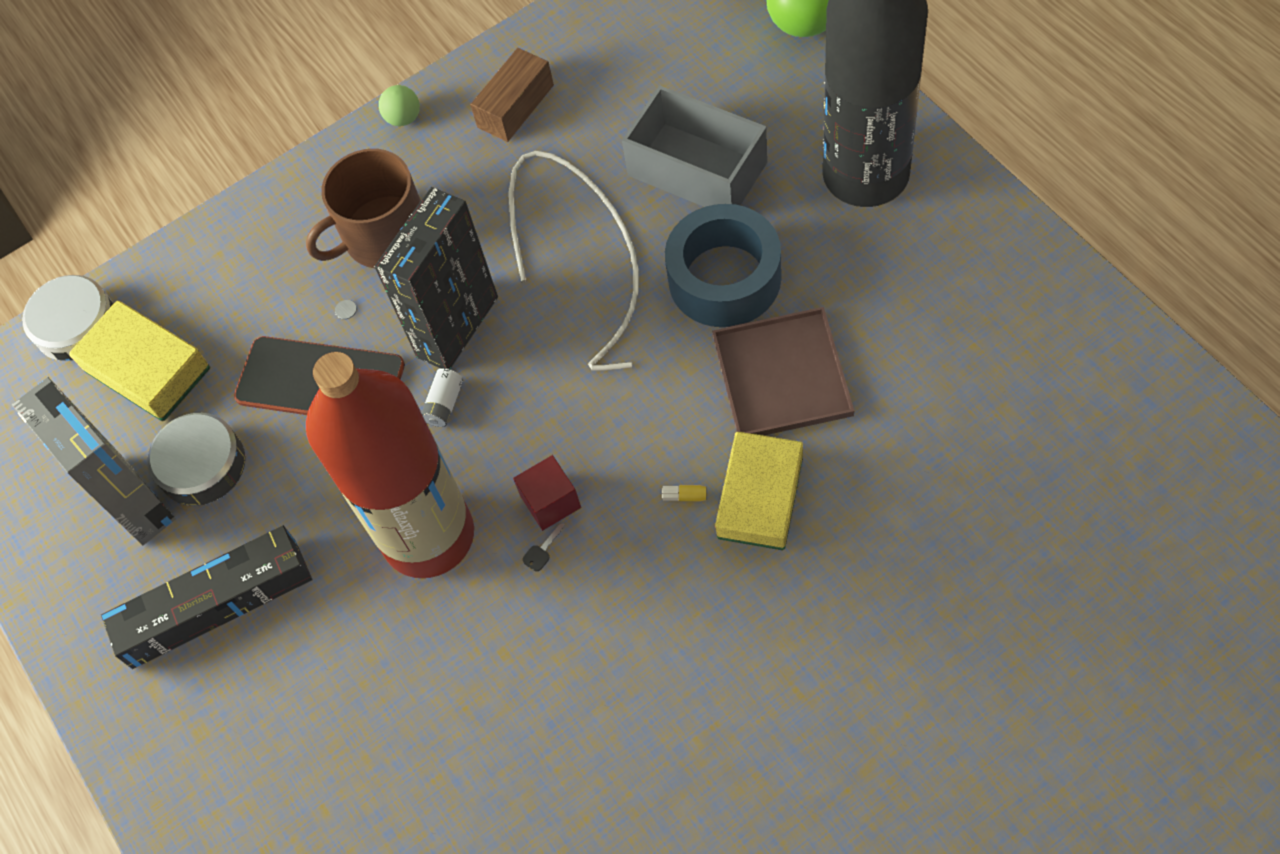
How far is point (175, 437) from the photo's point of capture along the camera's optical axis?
1.392m

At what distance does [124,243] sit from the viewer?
8.404 ft

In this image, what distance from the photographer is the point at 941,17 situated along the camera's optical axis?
2.616m

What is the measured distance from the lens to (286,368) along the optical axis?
1.446 metres

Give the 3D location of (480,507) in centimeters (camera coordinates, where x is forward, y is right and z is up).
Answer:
(136.8, -14.8, -7.4)

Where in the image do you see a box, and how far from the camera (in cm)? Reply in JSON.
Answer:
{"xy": [206, 597], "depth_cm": 131.0}

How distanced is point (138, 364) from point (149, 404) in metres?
0.047

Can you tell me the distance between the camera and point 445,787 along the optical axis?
1.252 metres

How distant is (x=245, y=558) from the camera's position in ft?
4.341

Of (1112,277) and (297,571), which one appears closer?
(297,571)

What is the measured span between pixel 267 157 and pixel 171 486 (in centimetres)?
137.6

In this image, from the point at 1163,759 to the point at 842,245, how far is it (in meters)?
0.565

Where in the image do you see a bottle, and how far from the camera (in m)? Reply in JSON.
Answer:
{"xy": [388, 467], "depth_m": 1.145}

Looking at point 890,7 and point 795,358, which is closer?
point 890,7

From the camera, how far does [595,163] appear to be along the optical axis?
1.533m

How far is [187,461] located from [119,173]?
143.6 centimetres

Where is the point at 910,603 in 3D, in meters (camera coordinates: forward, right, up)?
(1.287, 0.235, -0.154)

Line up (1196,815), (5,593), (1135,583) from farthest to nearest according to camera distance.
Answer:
1. (5,593)
2. (1135,583)
3. (1196,815)

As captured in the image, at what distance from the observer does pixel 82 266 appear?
2.548m
